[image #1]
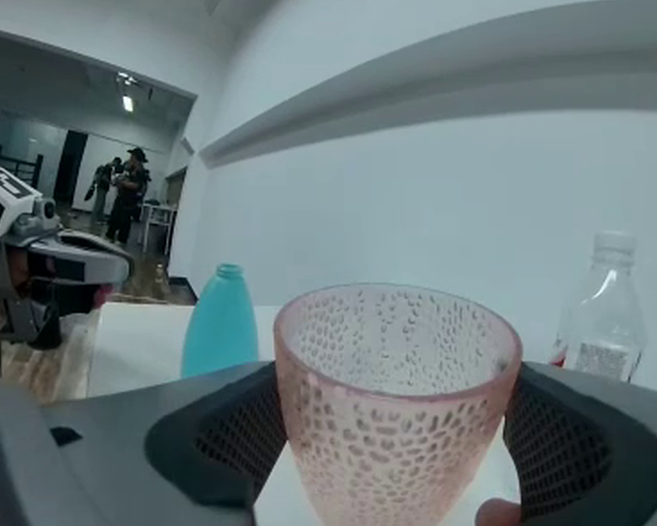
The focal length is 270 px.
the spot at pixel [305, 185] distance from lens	1219mm
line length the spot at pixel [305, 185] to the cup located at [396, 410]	1234mm
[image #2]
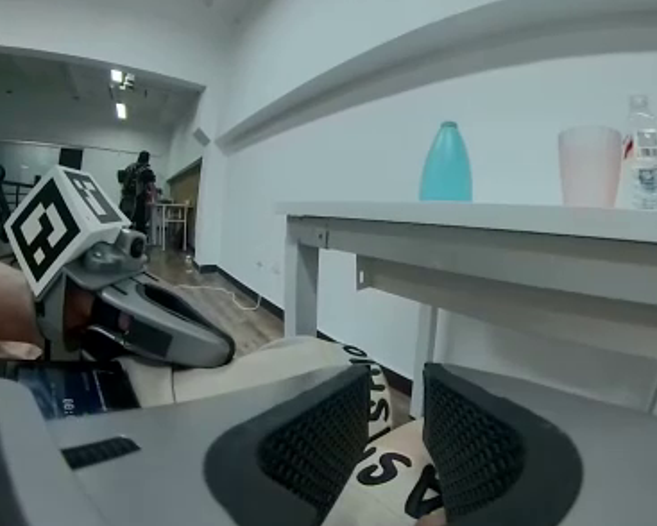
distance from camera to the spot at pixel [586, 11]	375mm
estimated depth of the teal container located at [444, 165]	344mm
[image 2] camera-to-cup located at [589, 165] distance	187mm
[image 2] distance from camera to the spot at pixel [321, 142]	1519mm
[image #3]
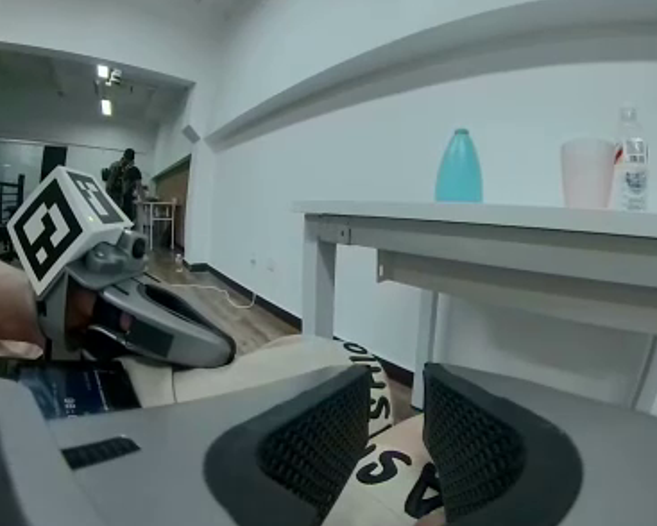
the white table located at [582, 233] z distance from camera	199mm
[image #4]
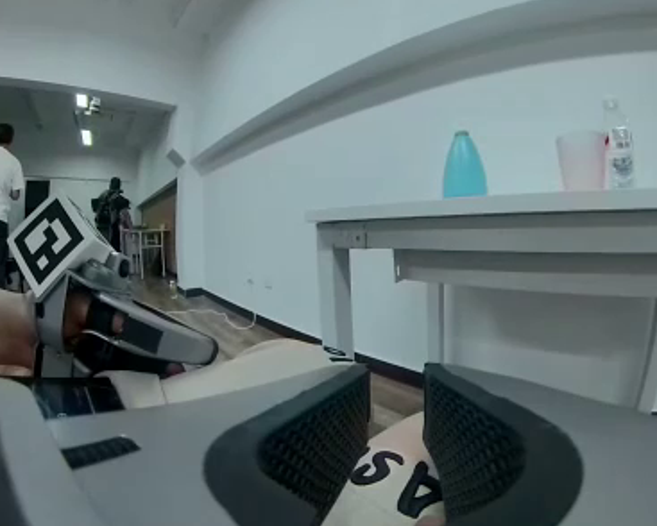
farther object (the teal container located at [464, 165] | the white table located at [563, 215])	The teal container
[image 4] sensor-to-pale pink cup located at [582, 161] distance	254mm
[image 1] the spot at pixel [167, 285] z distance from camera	2969mm
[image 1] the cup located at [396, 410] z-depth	52mm
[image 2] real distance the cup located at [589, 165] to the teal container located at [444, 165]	193mm
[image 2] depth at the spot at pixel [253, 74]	2106mm
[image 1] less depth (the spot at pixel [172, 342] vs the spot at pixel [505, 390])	The spot at pixel [505, 390]
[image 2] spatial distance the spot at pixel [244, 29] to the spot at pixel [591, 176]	3680mm
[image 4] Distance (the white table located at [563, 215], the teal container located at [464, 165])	202mm
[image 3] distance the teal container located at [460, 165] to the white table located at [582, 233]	225mm
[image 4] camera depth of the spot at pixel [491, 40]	711mm
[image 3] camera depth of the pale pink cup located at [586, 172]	227mm
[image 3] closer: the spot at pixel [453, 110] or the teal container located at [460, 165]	The teal container located at [460, 165]
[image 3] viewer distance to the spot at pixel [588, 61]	467mm
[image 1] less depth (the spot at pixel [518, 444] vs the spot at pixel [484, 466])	The spot at pixel [518, 444]
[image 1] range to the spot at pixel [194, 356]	248mm
